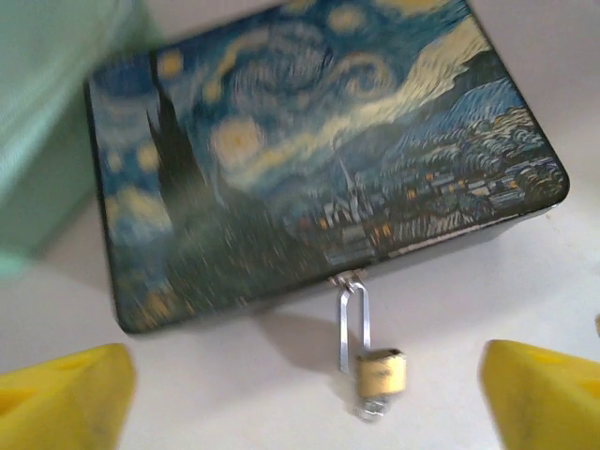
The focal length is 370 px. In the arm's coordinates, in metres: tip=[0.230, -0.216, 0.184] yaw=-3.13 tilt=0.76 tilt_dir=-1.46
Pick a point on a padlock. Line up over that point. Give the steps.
Padlock: pixel (380, 367)
Where the gripper would land: (330, 349)
Gap right in the picture ≈ 0.031 m
Gap up in the picture ≈ -0.011 m
Picture right, in the arm's axes = (cos(yaw), sin(yaw)) = (cos(-3.13), sin(-3.13)) = (-1.000, -0.012)
Picture up, in the arm's axes = (-sin(yaw), cos(yaw)) = (0.012, -1.000)
Move = gap right × picture right + gap up × picture up = 0.031 × (-1.000, -0.012) + (-0.011) × (0.012, -1.000) = (-0.031, 0.011) m
Goal = tip + move = (0.230, -0.216) + (-0.031, 0.011) = (0.199, -0.205) m
Length of the move = √((-0.031)² + 0.011²) = 0.033 m
Already lined up (within 0.02 m)? 0.033 ≥ 0.02, so no
